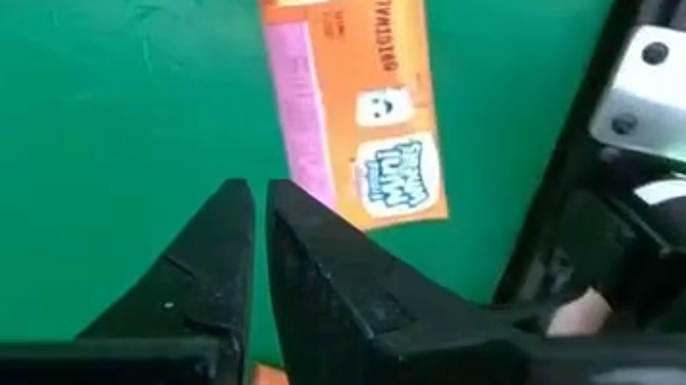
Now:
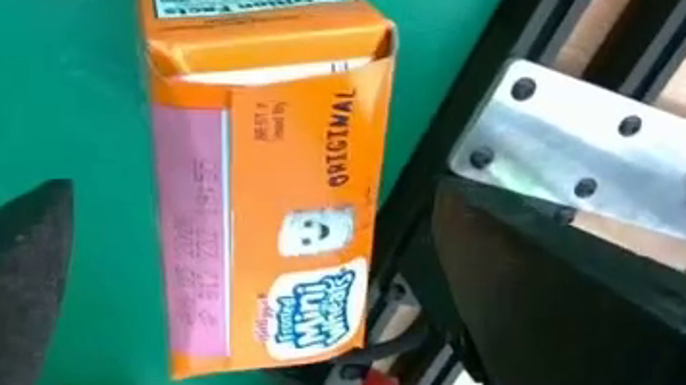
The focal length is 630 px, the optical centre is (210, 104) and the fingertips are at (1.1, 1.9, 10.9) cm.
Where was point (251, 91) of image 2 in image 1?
[318, 5]
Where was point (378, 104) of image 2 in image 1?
[411, 9]
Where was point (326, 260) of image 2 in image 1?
[395, 131]
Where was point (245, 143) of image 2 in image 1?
[321, 41]
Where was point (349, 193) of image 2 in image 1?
[402, 76]
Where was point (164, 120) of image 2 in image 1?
[270, 34]
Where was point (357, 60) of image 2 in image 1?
out of view
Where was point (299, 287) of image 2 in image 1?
[379, 153]
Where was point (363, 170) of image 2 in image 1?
[409, 58]
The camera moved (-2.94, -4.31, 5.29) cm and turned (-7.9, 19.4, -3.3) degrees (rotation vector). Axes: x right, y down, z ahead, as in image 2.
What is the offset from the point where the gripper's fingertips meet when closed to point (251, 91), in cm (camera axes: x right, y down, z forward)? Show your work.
Same point in image 1: (318, 5)
Lens distortion: small
With the camera's turn undone = (318, 5) rotated by (7.9, -19.4, 3.3) degrees = (111, -87)
Disparity in y = -87 - 91 = -178 px
Pixels from centre = -87 - 104 = -191 px
Depth = (focal length * move down - pixels from centre * move ahead) / disparity = (630 * (-4.31) - (-191) * 5.29) / (-178) = (-2715.3 - (-1010.39)) / (-178) = -1704.91 / (-178) = 9.6 cm
Right of the camera = (x - centre x) * depth / focal length = (251 - 210) * 9.6 / 630 = 0.6 cm
Down from the camera = (y - centre y) * depth / focal length = (91 - 104) * 9.6 / 630 = -0.2 cm
From the fingertips = (right, down, depth) - fingertips = (0.6, -0.2, 9.6) - (1.1, 1.9, 10.9) = (-0.5, -2.1, -1.3) cm
Between the fingers? no
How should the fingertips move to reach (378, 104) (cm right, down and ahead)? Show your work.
Same point in image 1: (411, 9)
Lens distortion: small
With the camera's turn undone = (411, 9) rotated by (7.9, -19.4, 3.3) degrees = (201, -70)
Disparity in x = 201 - 378 = -177 px
Pixels from centre = 201 - 210 = -9 px
Depth = (focal length * move right - pixels from centre * move ahead) / disparity = (630 * (-2.94) - (-9) * 5.29) / (-177) = (-1852.2 - (-47.61)) / (-177) = -1804.59 / (-177) = 10.2 cm
Right of the camera = (x - centre x) * depth / focal length = (378 - 210) * 10.2 / 630 = 2.7 cm
Down from the camera = (y - centre y) * depth / focal length = (104 - 104) * 10.2 / 630 = 0.0 cm
From the fingertips = (right, down, depth) - fingertips = (2.7, 0.0, 10.2) - (1.1, 1.9, 10.9) = (1.6, -1.9, -0.7) cm
Between the fingers? no
